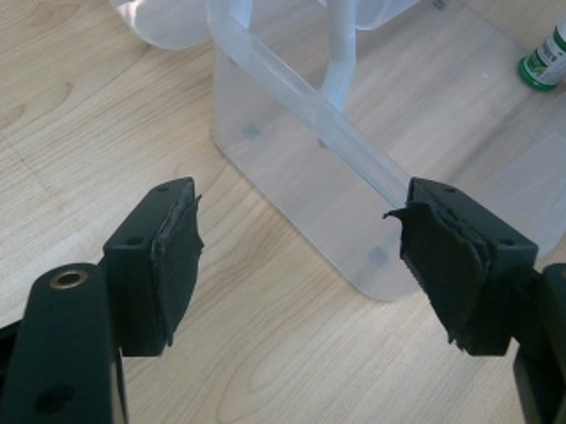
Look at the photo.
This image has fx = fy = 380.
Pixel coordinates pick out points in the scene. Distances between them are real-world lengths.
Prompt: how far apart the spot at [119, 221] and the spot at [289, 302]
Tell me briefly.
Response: roughly 0.11 m

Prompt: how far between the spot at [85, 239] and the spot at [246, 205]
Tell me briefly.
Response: Just about 0.10 m.

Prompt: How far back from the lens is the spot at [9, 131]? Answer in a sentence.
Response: It's roughly 0.23 m from the lens.

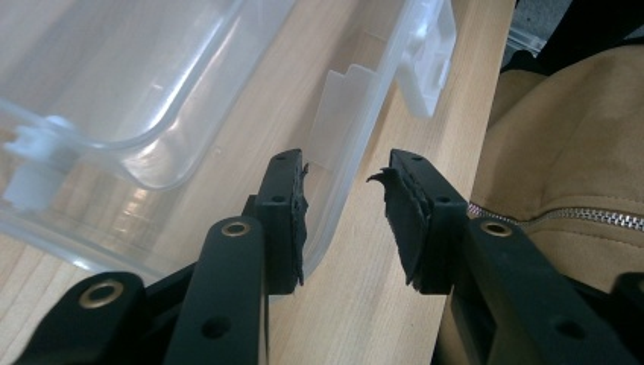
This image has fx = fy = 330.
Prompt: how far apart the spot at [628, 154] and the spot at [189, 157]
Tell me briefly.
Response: roughly 0.25 m

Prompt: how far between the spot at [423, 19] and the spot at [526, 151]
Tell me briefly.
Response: Just about 0.17 m.

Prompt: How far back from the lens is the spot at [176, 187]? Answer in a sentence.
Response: It's roughly 0.20 m from the lens.

